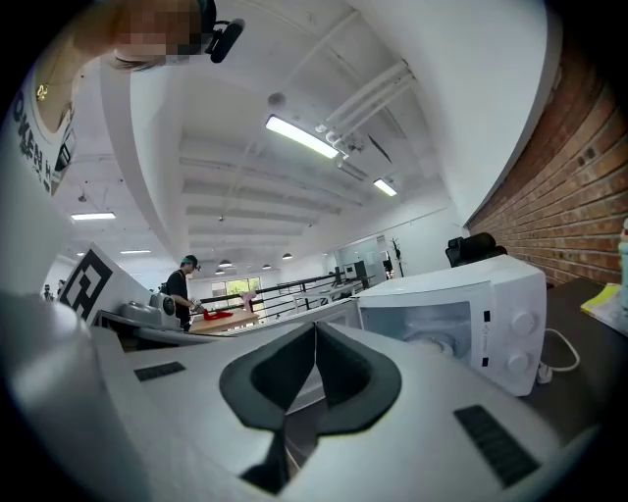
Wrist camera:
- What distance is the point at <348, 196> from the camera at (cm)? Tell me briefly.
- The point at <348, 196> lies at roughly 441.5 centimeters from the camera.
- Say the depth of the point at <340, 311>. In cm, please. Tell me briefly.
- Looking through the camera, the point at <340, 311> is about 37.8 centimeters away.
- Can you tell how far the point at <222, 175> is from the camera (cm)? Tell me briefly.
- The depth of the point at <222, 175> is 260.9 centimeters.
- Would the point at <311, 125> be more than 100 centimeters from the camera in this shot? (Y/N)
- Y.
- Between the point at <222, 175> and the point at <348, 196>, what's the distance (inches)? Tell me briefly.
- The point at <222, 175> and the point at <348, 196> sit about 137.2 inches from each other.
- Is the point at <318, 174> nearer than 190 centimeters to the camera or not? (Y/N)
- N.
